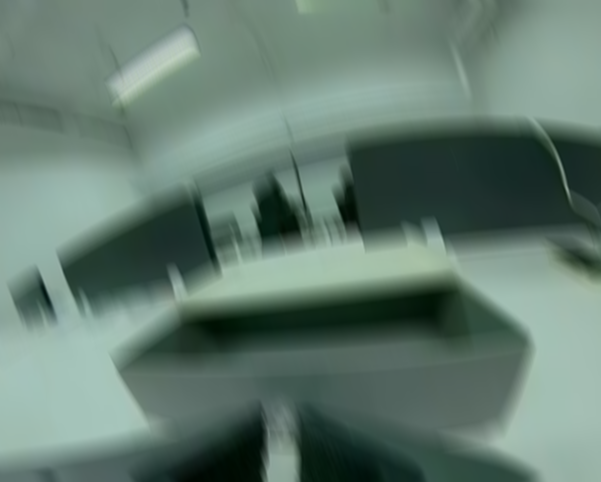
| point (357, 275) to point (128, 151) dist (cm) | 471 |
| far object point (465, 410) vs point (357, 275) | point (357, 275) |
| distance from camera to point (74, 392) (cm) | 18 |
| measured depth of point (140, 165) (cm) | 365 |
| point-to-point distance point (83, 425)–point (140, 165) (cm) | 466 |
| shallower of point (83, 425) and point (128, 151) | point (83, 425) |
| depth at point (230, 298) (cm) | 18 |
